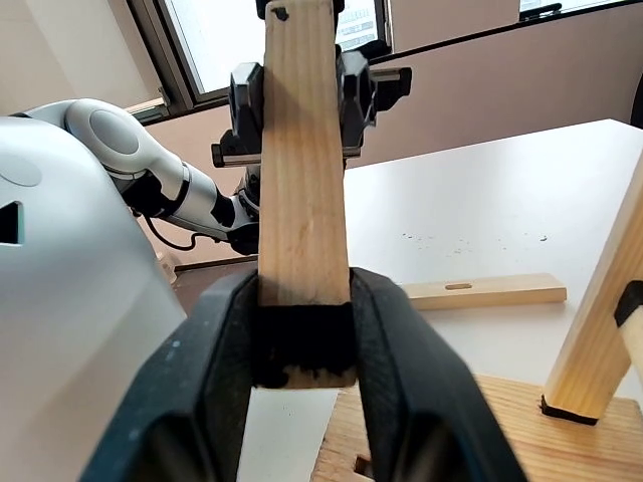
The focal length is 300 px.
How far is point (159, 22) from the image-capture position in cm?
128.3

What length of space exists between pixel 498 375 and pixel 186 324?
13.02 inches

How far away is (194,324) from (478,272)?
0.432m

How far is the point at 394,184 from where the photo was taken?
2.325 ft

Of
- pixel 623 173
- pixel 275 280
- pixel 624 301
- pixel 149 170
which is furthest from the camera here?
pixel 623 173

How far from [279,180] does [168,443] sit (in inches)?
3.22

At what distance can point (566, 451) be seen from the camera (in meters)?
0.221

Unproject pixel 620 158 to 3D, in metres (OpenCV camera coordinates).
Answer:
(0.559, -0.184, 0.554)

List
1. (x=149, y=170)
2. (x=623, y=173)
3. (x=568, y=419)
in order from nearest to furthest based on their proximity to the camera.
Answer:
1. (x=568, y=419)
2. (x=149, y=170)
3. (x=623, y=173)

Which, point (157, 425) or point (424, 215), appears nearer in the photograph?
point (157, 425)

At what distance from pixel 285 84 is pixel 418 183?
2.018 ft

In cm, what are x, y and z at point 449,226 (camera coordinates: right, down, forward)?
(22.8, -5.5, 52.2)

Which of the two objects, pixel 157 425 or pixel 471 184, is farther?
pixel 471 184

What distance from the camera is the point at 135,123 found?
33.2cm

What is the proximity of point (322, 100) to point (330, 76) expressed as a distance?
1.4cm

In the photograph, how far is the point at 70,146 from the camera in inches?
10.09

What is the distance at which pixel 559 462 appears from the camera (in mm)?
217

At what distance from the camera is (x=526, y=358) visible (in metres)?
0.308

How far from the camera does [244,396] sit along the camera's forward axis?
7.6cm

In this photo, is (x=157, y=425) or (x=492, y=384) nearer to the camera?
(x=157, y=425)

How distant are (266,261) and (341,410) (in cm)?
24.8

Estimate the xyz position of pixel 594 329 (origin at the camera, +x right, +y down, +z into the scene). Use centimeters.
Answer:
(18.5, 4.8, 20.2)

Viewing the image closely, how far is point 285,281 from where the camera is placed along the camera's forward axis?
9.3 centimetres
